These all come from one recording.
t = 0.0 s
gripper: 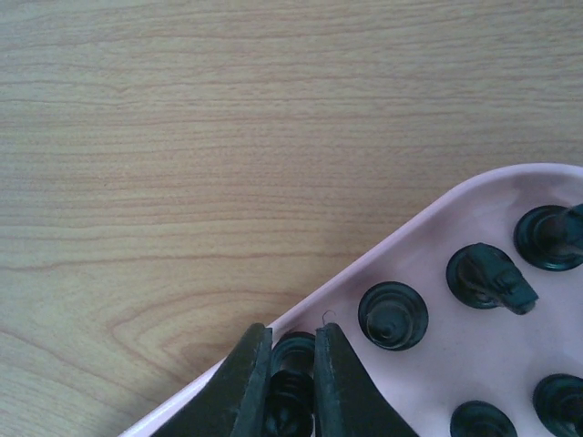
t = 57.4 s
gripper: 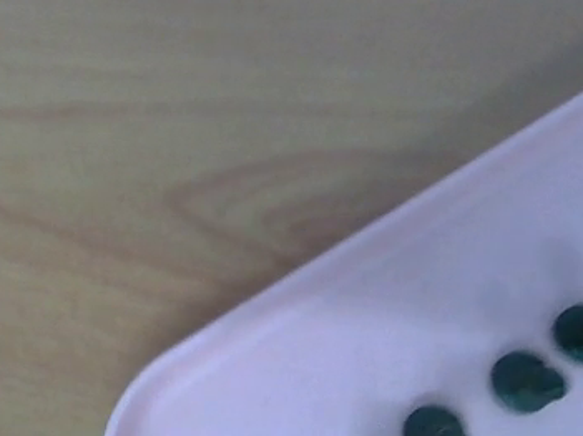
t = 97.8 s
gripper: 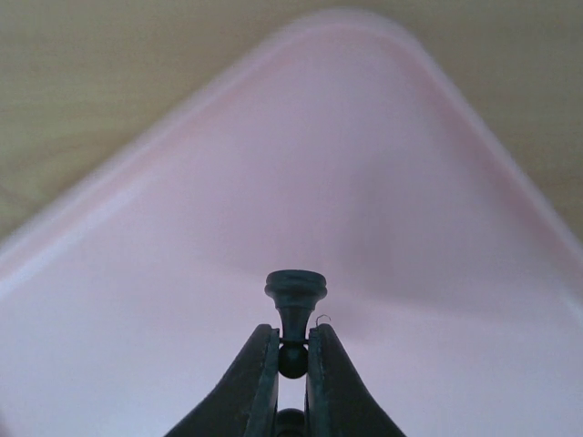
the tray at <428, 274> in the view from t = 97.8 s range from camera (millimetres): 123
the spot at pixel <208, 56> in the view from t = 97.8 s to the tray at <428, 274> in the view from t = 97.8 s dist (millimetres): 116
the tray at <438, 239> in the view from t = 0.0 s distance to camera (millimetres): 104
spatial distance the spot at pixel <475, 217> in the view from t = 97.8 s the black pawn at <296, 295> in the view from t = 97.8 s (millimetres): 73
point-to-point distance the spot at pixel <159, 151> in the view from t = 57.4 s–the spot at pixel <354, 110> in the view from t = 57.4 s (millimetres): 56
